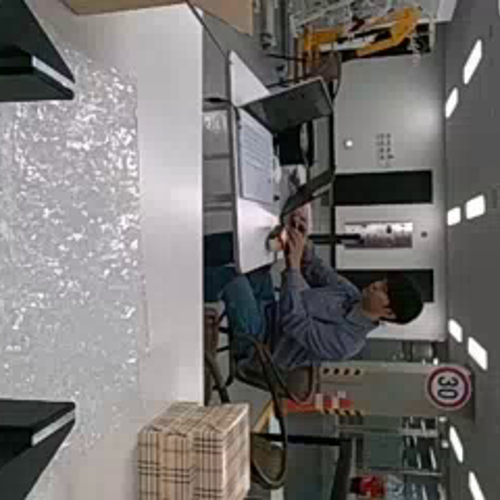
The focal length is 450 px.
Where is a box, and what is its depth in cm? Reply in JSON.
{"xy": [194, 438], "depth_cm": 45.8}
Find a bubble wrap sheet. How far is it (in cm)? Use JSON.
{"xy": [30, 326], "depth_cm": 32.1}
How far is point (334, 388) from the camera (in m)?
7.319
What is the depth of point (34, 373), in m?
0.324
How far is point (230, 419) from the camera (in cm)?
49.4
